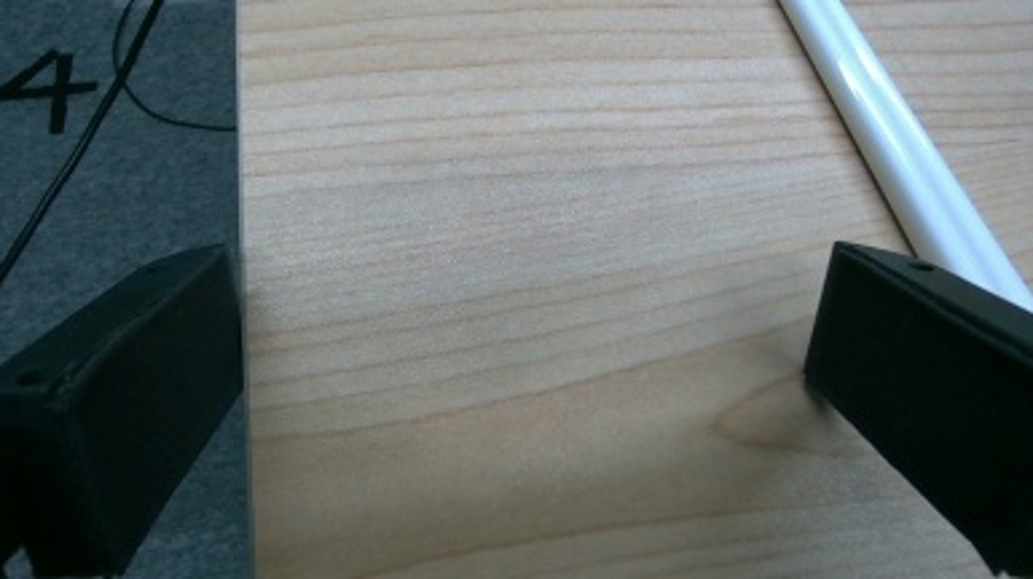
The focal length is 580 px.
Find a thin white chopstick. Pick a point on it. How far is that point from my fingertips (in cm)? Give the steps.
Where the fingertips would meet: pixel (527, 296), depth ~ 11.4 cm
Thin white chopstick: pixel (953, 239), depth ~ 10.1 cm
Forward = object depth - fingertip depth = 10.1 - 11.4 = -1.3 cm
Right of the fingertips ~ 7.4 cm
Down from the fingertips ~ -1.1 cm
Straight-line distance = sqrt(forward**2 + right**2 + down**2) = sqrt((-1.3)**2 + 7.4**2 + (-1.1)**2) = 7.6 cm
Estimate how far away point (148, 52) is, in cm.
96.5
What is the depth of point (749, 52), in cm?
12.3
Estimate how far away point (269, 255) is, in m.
0.098
